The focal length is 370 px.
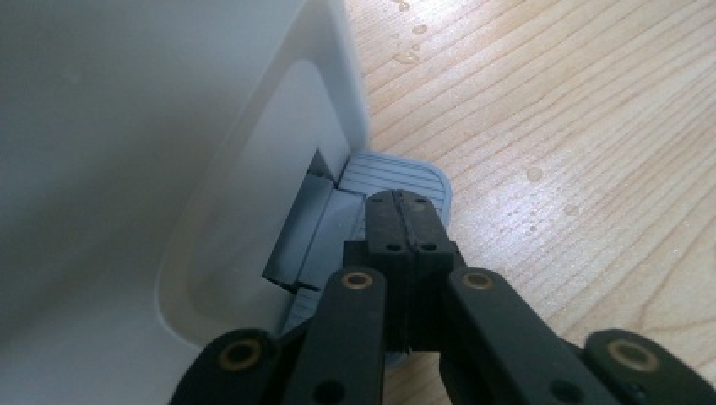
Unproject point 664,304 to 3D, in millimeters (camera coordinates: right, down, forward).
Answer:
(87, 29, 103)

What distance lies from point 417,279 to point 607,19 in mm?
150

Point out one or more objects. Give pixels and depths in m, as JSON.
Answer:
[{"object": "grey ribbed pedal", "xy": [397, 172], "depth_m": 0.115}]

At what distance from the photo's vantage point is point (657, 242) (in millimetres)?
110

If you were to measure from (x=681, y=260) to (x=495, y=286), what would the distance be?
80mm

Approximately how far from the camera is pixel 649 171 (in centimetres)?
12.0

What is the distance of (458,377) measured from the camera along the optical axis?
0.221 feet

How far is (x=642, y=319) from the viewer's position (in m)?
0.103

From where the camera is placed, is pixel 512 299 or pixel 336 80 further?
pixel 336 80

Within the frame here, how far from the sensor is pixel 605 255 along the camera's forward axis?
11.2cm

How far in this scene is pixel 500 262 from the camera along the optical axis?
11.7 cm

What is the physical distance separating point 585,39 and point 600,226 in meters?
0.083

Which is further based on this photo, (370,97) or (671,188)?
(370,97)

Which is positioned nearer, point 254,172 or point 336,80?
point 254,172

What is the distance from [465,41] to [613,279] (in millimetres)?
112

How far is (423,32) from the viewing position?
0.168 m

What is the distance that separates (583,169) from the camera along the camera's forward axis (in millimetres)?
125

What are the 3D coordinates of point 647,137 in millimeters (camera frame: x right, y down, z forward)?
(100, -23, 125)
